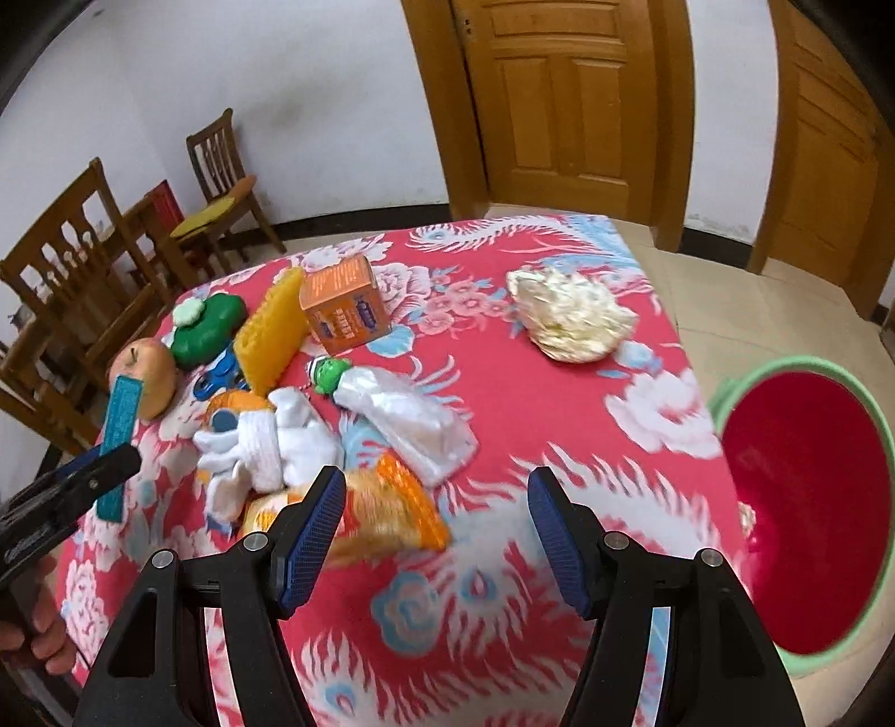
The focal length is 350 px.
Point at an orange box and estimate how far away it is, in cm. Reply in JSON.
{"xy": [344, 308], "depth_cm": 21.0}
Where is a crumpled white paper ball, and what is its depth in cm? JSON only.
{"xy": [571, 314], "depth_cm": 17.0}
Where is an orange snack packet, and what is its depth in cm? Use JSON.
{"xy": [392, 504], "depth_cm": 14.3}
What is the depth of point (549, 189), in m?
1.345
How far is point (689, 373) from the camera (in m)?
0.166
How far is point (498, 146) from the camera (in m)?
1.286
